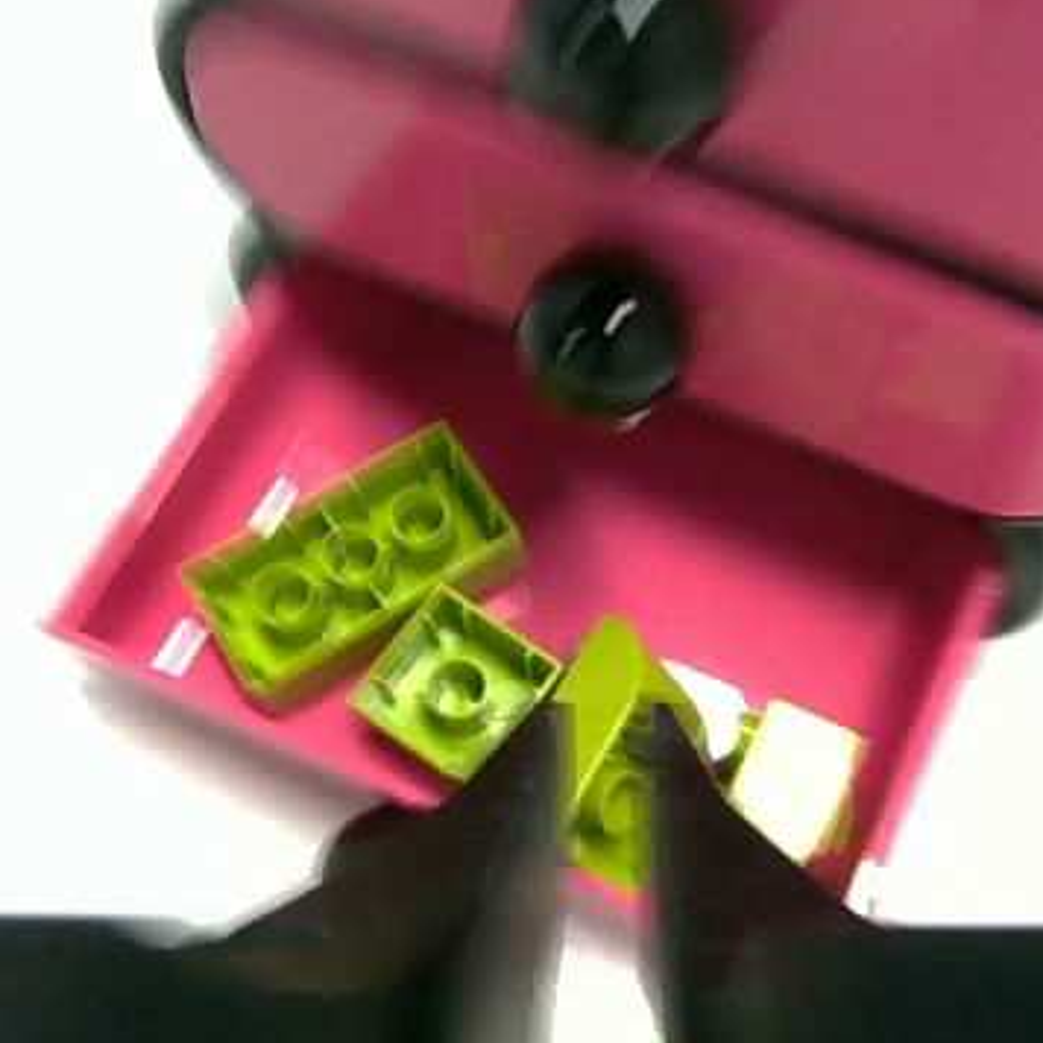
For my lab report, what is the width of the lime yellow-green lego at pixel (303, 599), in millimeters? Something like 34 mm.
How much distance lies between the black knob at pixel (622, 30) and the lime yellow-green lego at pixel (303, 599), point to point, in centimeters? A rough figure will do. Straight line: 15 cm.
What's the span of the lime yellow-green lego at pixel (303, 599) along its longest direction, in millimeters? close to 63 mm
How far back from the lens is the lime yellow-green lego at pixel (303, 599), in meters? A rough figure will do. Depth: 0.25 m.
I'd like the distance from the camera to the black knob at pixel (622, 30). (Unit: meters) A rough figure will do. About 0.13 m from the camera.
